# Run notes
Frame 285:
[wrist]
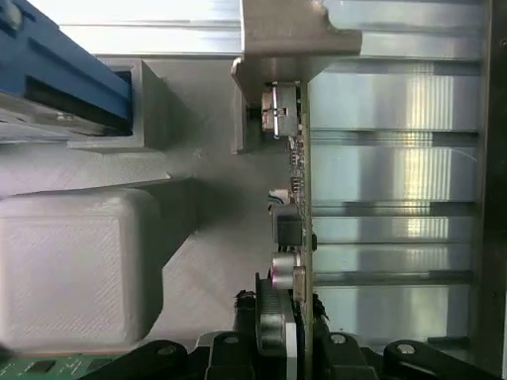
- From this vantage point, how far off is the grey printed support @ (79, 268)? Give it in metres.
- 0.070 metres.
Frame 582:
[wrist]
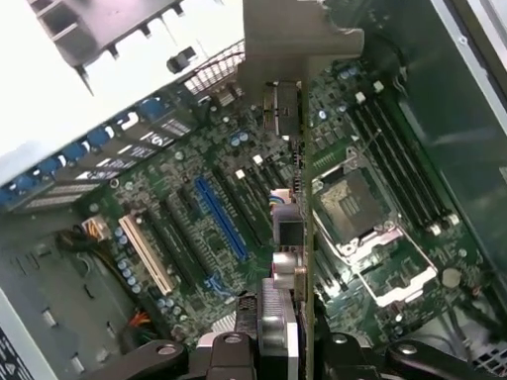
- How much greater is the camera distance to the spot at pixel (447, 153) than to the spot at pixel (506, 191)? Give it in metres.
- 0.061 metres farther.
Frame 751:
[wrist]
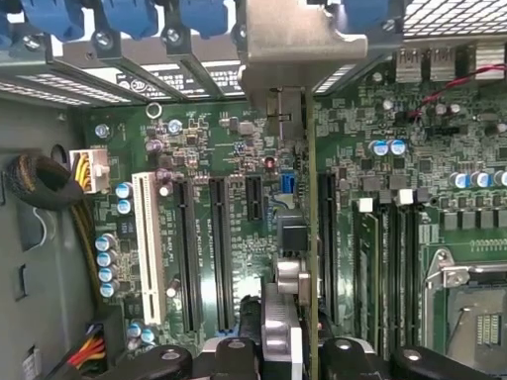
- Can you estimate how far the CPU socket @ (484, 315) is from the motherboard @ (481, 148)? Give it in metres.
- Looks like 0.099 metres.
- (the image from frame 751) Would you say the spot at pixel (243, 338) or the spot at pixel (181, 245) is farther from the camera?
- I think the spot at pixel (181, 245).
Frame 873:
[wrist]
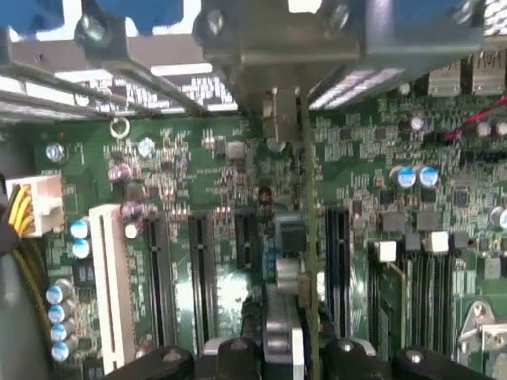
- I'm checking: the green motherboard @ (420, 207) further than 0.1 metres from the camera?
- Yep
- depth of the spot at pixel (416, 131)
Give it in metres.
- Close to 0.171 metres.
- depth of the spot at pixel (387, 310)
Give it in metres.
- That's 0.163 metres.
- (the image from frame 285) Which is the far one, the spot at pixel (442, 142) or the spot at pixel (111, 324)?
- The spot at pixel (442, 142) is farther.
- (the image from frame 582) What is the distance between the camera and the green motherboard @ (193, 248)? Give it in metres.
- Approximately 0.389 metres.
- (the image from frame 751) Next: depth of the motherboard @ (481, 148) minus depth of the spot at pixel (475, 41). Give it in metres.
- It's 0.035 metres farther away.
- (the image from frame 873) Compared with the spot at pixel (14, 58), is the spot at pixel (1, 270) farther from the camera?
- Yep
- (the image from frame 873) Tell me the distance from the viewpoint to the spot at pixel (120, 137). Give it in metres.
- I'd say 0.175 metres.
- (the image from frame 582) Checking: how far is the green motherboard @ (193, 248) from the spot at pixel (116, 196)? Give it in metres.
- Looks like 0.093 metres.
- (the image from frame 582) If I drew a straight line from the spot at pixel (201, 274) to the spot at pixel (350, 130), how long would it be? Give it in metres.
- Estimated: 0.206 metres.
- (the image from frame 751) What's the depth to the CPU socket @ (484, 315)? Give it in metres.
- I'd say 0.227 metres.
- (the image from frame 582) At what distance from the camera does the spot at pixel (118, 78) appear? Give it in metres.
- About 0.406 metres from the camera.
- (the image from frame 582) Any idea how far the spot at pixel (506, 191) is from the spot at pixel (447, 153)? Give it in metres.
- Best guess: 0.071 metres.
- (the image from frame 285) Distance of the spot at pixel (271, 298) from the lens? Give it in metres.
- 0.129 metres or so.
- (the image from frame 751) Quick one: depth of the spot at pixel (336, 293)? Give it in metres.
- Depth: 0.227 metres.
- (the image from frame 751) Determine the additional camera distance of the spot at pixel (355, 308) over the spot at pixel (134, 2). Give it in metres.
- The gap is 0.131 metres.
